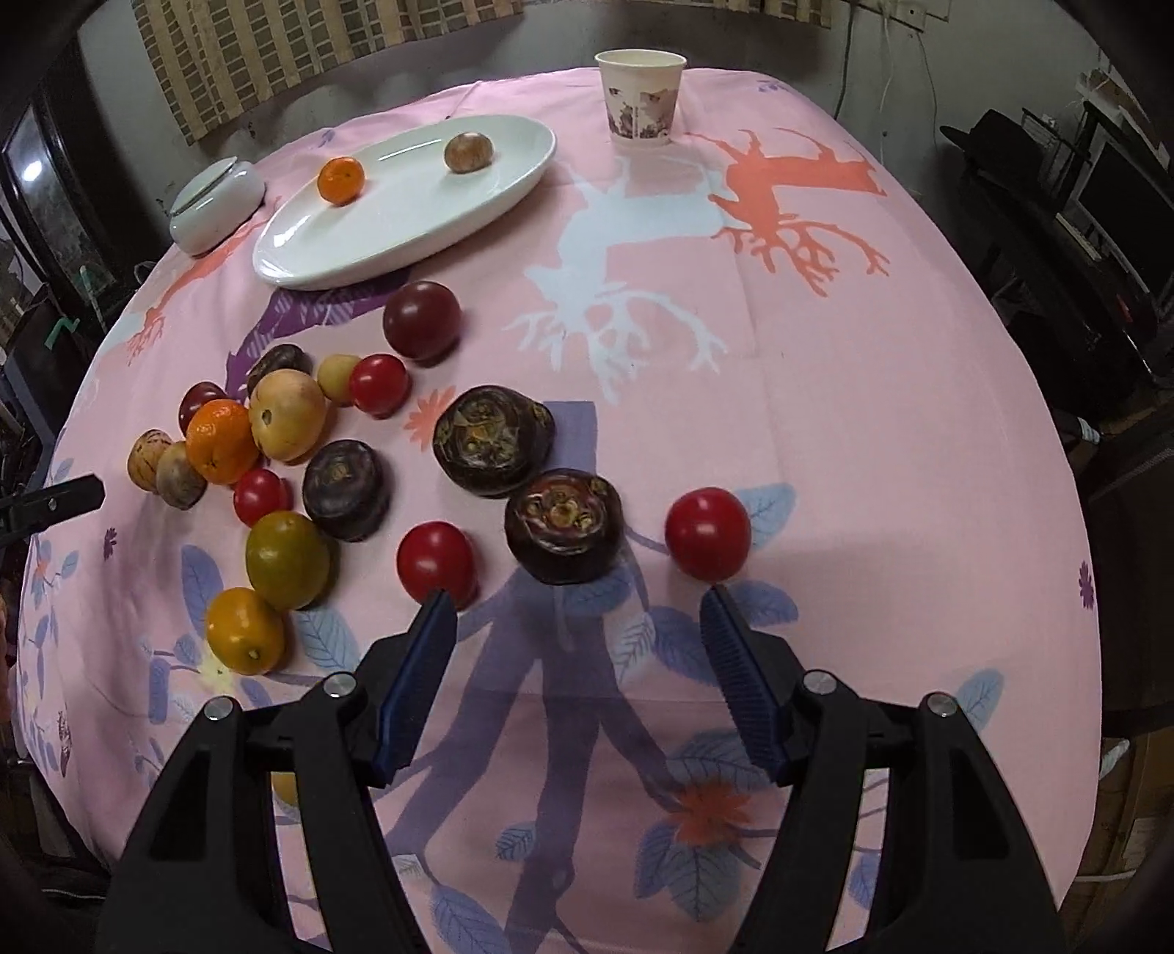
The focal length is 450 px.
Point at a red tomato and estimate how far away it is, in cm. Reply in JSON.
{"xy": [706, 525], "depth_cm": 14.4}
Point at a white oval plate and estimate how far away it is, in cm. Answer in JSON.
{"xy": [413, 207], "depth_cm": 29.0}
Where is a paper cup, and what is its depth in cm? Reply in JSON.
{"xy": [650, 94], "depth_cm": 25.1}
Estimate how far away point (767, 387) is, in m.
0.19
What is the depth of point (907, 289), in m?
0.20
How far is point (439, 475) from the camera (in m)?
0.19
